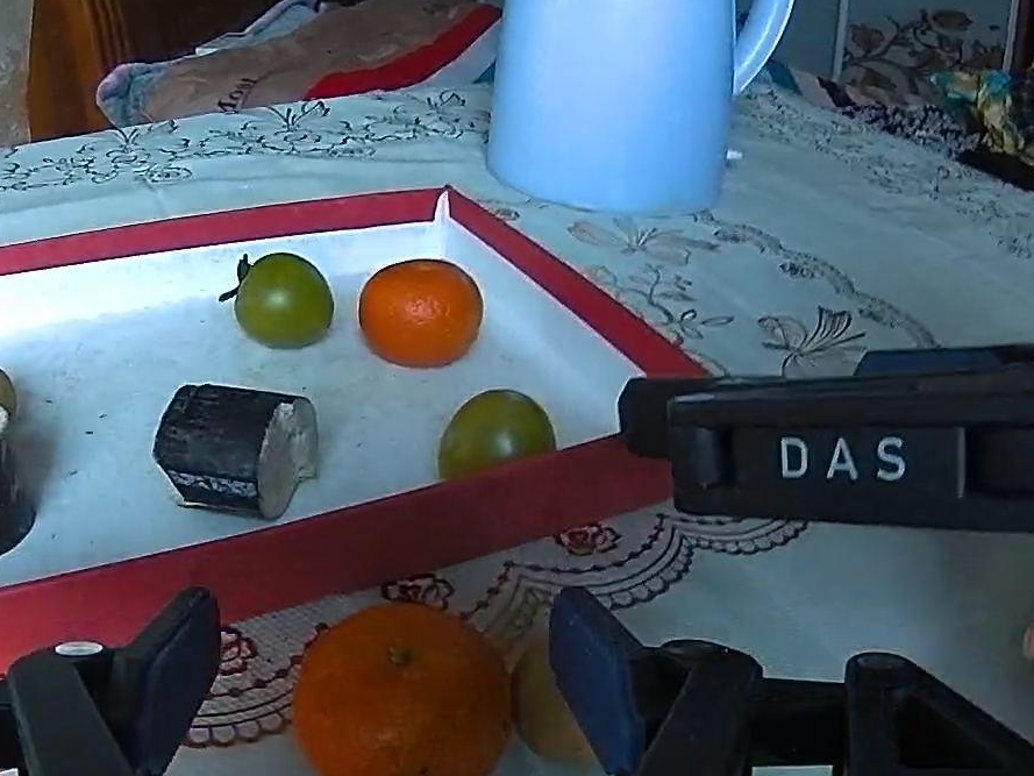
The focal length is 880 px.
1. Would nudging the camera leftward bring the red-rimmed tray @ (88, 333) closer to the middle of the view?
Yes
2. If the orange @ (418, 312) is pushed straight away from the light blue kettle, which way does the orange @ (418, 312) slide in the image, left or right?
Left
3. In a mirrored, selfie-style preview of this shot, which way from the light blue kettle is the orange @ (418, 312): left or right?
Right
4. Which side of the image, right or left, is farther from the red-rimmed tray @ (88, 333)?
Right
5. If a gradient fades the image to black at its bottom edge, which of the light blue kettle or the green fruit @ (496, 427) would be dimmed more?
The green fruit
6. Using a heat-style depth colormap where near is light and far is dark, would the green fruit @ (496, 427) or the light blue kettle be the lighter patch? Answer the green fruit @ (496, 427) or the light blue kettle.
The green fruit
